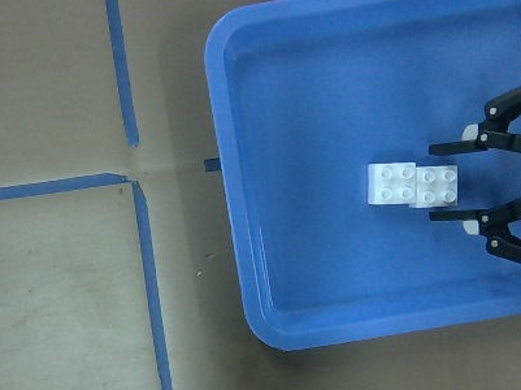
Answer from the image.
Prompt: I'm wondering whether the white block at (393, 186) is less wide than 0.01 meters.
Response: Nope.

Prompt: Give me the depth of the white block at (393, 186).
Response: About 47.4 centimeters.

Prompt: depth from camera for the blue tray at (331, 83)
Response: About 48.4 centimeters.

